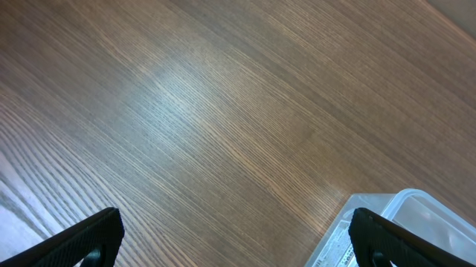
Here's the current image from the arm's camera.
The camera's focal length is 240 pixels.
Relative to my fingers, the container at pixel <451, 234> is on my right.
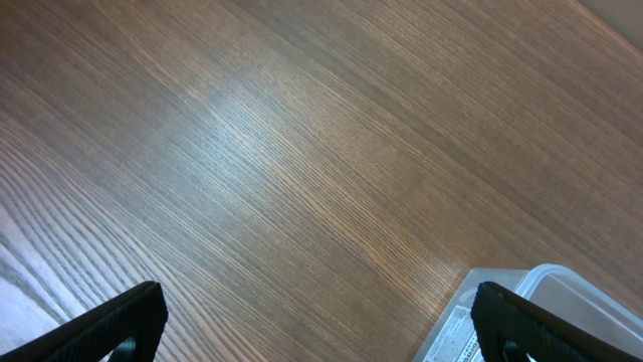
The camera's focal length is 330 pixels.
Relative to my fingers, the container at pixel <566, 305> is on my right.
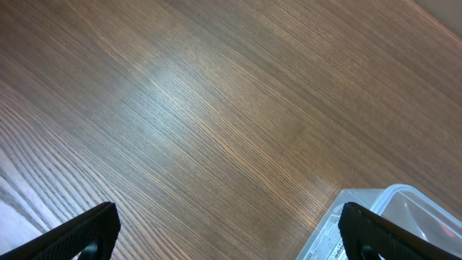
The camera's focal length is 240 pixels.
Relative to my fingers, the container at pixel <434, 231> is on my right.
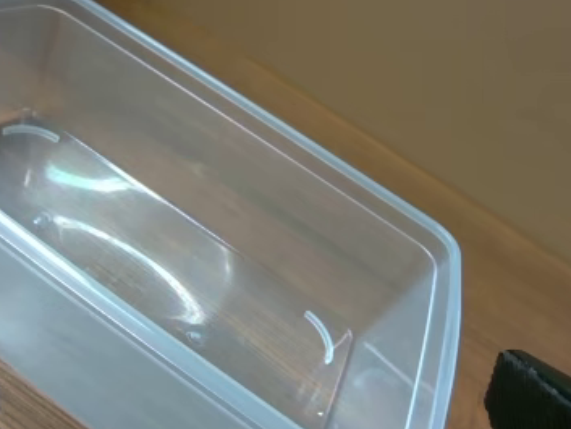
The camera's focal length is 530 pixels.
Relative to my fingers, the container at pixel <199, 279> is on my left.
